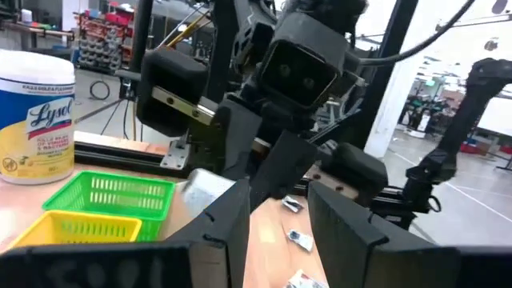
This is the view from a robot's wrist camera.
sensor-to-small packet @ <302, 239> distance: 47.6 centimetres
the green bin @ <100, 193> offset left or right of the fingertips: 27.7 centimetres left
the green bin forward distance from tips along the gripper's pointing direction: 28.3 centimetres
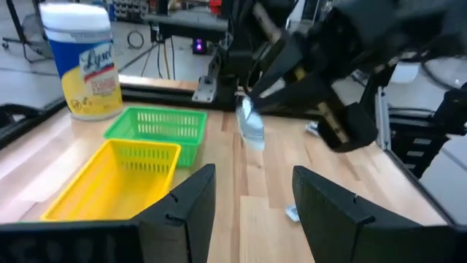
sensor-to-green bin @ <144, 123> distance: 46.6 centimetres
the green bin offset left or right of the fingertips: 19.1 centimetres left
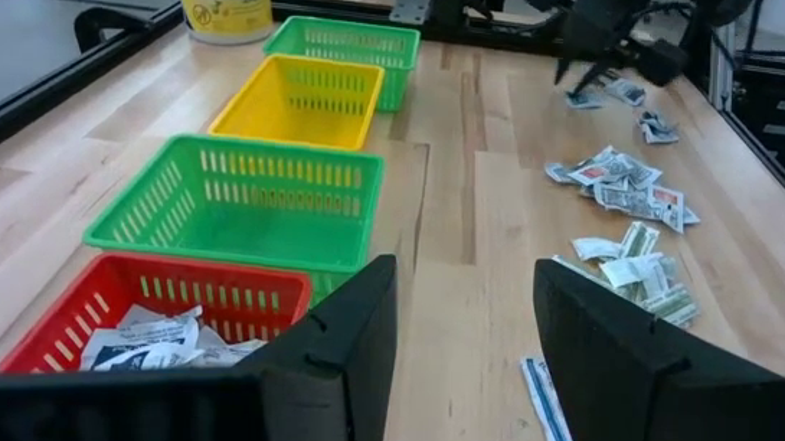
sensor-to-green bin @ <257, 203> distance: 35.3 centimetres
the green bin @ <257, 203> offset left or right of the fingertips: 14.1 centimetres left
